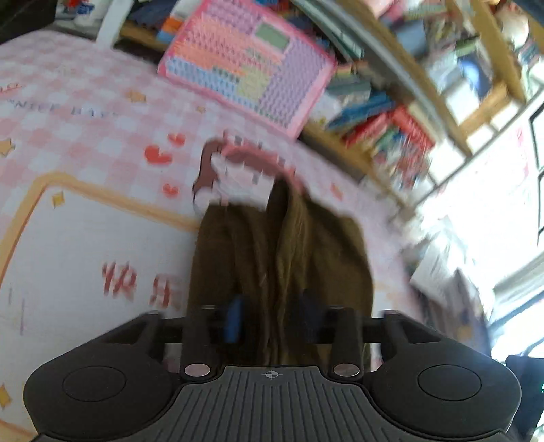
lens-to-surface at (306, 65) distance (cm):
43.3
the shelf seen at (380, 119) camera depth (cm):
57.3
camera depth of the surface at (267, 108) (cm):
45.3
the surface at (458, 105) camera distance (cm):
44.7
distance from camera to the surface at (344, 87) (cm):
51.5
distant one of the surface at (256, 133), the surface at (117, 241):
surface at (256, 133)
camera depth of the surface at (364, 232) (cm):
47.9
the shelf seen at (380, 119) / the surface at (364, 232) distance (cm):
32.7
